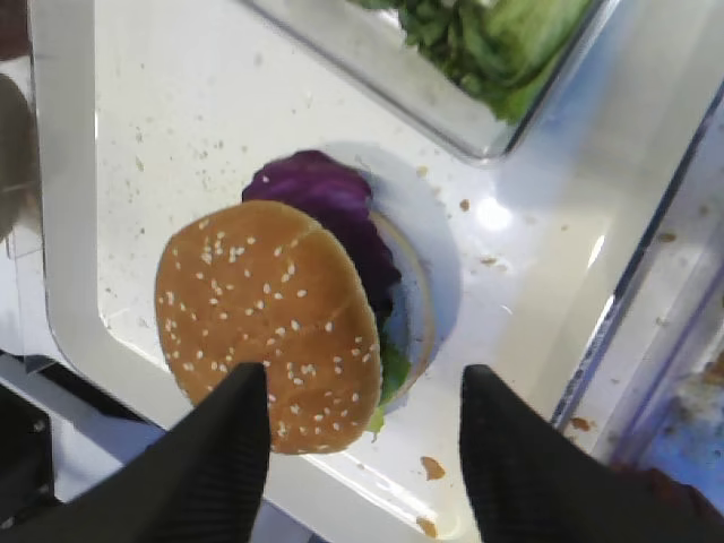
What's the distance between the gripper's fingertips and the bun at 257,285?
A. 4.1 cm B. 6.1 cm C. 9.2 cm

B

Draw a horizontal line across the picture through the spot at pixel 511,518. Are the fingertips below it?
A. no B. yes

A

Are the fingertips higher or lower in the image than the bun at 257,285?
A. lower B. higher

A

